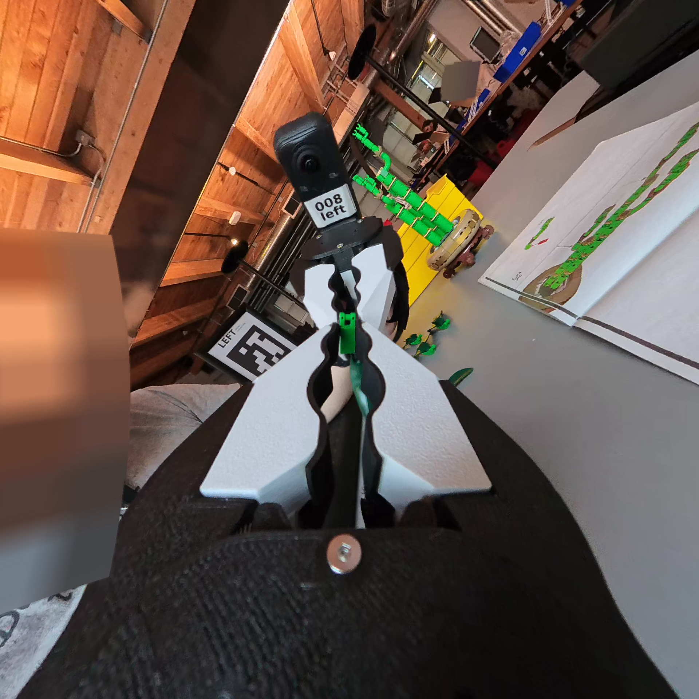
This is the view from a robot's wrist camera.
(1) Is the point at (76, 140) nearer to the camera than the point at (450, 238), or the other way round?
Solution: The point at (450, 238)
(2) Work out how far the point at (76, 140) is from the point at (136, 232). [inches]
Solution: 32.3 in
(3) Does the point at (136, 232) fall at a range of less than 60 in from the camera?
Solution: No
